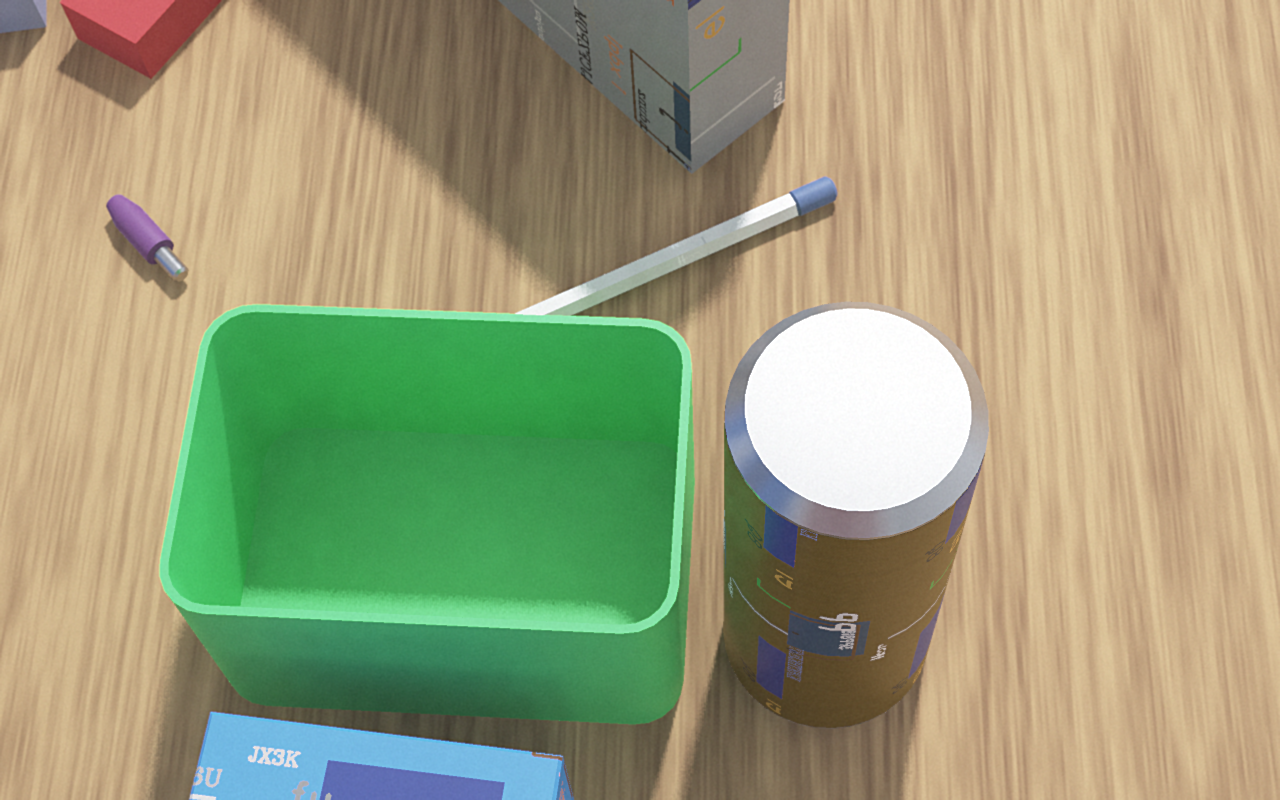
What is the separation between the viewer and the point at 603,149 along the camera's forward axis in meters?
0.577

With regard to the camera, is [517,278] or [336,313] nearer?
[336,313]

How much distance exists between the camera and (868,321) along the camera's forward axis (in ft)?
1.298

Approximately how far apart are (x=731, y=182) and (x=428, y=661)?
0.183 m

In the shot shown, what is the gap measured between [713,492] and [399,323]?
0.336 ft

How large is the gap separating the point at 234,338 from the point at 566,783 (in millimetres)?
140

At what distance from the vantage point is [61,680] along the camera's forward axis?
0.509m

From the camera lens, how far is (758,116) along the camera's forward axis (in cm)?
57.6

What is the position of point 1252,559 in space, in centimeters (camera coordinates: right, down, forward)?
(16.2, 4.2, 51.2)

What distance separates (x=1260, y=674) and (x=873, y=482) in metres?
0.173

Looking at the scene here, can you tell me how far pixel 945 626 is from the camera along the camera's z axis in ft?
1.662

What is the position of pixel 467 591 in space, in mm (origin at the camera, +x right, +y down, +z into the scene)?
(-46, 51, 513)

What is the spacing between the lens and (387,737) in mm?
431

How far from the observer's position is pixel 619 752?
49.5cm

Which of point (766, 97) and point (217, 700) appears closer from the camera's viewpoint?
point (217, 700)

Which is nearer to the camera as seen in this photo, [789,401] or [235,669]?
[789,401]

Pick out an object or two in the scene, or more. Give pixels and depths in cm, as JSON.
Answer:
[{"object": "can", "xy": [844, 506], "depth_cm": 37.7}, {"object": "bin", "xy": [438, 511], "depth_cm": 52.3}]

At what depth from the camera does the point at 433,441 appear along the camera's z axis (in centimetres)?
53.3
